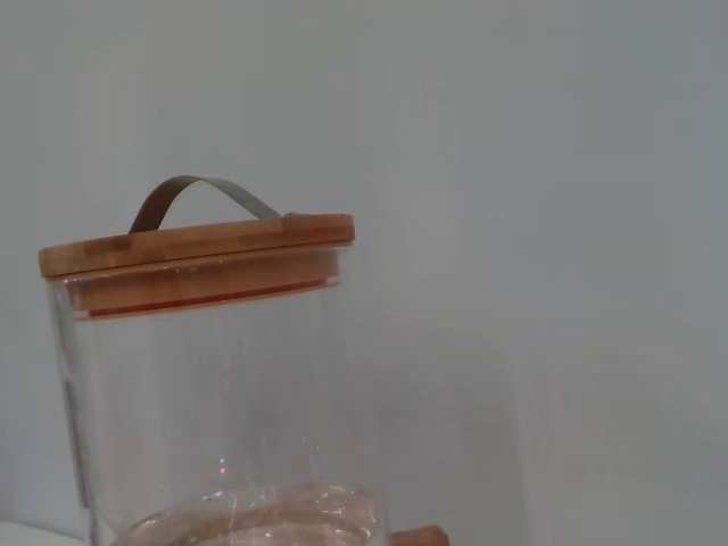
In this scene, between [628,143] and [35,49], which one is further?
[35,49]

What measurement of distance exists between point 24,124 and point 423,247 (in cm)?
46.7

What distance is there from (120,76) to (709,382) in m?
0.52

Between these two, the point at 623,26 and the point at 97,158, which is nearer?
the point at 623,26

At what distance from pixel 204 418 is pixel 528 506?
21.6cm

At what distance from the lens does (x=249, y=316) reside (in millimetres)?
366

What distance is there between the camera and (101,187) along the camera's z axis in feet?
2.12

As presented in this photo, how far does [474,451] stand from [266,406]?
148 mm

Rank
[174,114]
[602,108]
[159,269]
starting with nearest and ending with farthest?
[159,269], [602,108], [174,114]

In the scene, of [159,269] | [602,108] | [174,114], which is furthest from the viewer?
[174,114]

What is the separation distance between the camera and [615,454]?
1.364ft

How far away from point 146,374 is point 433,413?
7.77 inches

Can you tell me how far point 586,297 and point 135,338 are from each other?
10.05 inches

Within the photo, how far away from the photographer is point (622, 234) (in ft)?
1.30

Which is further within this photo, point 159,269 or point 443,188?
point 443,188

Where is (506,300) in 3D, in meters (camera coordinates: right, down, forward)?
(0.085, 0.017, 0.435)

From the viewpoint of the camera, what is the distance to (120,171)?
62.8 centimetres

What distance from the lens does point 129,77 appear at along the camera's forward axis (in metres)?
0.60

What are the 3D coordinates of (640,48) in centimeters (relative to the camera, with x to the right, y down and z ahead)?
(14.8, -12.5, 38.3)

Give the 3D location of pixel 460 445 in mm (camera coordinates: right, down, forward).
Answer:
(60, 115, 466)

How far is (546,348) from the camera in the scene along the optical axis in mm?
427

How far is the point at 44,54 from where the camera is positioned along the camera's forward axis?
658 mm

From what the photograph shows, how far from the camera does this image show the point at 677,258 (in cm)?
38.6
